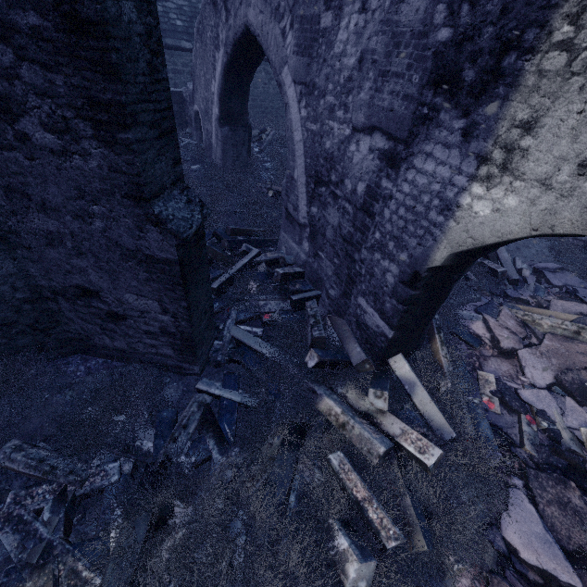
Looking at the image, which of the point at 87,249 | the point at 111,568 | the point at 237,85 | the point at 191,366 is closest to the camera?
the point at 111,568

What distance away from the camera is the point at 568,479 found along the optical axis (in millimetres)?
3453

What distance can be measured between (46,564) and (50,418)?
1.23m

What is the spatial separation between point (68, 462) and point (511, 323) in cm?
666

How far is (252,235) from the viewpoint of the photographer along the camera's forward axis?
252 inches

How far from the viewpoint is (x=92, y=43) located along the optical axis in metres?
1.80

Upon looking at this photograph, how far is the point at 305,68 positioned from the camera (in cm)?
404

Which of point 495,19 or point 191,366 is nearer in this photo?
point 495,19

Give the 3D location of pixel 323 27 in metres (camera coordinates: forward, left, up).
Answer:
(3.59, -0.37, 3.24)

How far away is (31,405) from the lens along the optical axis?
3.37m

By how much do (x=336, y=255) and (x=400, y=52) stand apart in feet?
7.94

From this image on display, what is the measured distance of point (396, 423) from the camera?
328cm

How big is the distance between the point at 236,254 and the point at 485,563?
510 cm

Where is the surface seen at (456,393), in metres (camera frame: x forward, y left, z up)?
(3.94, -2.18, -1.32)

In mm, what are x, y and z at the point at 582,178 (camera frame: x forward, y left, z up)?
(1800, -1767, 704)

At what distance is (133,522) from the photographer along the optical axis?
8.54 ft

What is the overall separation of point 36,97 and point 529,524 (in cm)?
572

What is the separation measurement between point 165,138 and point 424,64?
2.31m

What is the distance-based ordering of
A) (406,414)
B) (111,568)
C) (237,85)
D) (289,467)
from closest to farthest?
(111,568) < (289,467) < (406,414) < (237,85)

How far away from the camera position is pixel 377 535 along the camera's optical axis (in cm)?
259

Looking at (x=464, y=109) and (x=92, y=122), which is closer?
(x=92, y=122)

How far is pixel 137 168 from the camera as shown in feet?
7.44

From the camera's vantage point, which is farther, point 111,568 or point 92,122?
point 111,568
